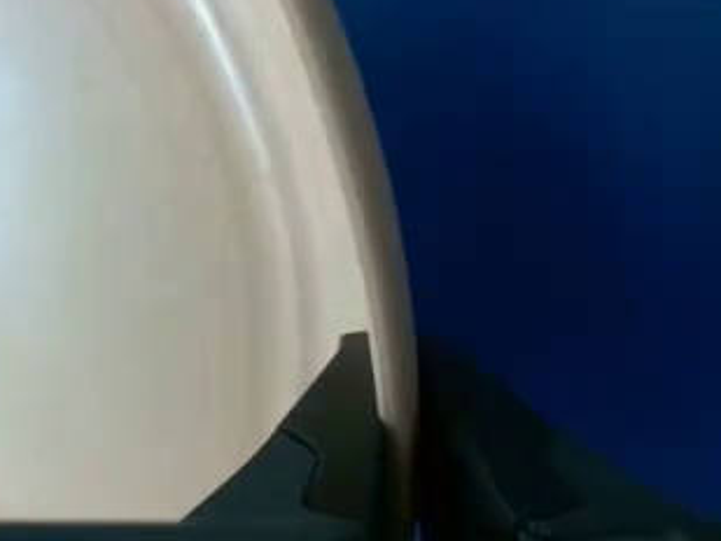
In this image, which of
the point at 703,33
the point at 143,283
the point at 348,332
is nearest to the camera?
the point at 348,332

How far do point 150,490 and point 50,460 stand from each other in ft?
0.092

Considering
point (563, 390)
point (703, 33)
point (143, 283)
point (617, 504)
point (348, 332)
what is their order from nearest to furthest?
1. point (617, 504)
2. point (348, 332)
3. point (143, 283)
4. point (703, 33)
5. point (563, 390)

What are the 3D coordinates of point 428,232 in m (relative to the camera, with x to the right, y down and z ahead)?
(0.017, -0.010, 0.192)

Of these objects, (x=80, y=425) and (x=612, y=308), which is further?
(x=612, y=308)

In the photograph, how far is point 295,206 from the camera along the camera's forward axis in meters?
0.114

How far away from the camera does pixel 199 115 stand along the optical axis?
0.392ft

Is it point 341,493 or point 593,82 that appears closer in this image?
point 341,493

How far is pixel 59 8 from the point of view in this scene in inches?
5.01

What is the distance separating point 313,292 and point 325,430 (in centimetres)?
4.3

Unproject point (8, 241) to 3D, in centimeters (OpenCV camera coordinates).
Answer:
(-7.1, -0.6, 14.9)

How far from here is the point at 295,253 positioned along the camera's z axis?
4.58 inches

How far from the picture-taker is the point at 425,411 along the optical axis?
85 mm

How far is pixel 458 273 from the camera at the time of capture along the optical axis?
0.619 ft

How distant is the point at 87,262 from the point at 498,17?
0.109m

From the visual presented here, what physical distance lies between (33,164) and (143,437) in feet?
0.184

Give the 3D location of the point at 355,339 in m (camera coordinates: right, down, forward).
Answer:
(-0.001, 0.009, 0.104)

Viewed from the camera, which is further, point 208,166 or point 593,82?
point 593,82

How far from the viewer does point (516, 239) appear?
0.592 ft

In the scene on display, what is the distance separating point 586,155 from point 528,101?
1.9 cm

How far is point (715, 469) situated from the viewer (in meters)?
0.163

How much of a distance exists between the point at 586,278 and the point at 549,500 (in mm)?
117

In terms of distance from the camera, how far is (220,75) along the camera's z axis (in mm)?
115
